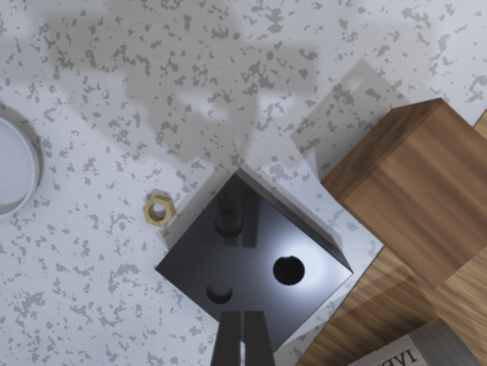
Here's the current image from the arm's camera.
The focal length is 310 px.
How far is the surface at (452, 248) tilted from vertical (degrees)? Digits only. 90
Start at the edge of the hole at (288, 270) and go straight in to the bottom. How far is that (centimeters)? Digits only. 1.5
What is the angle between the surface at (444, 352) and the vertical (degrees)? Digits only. 13
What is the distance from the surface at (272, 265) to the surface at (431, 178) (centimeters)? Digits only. 6.7
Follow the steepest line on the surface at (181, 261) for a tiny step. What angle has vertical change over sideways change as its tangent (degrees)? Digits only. 0
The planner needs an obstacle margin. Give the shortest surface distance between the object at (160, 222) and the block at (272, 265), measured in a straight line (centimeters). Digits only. 0.9
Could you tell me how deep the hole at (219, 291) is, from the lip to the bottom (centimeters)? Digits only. 0.4
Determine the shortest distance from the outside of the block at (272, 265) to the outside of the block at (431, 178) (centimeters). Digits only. 1.7
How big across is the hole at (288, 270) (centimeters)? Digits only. 1.3
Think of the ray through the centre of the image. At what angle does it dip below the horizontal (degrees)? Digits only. 79
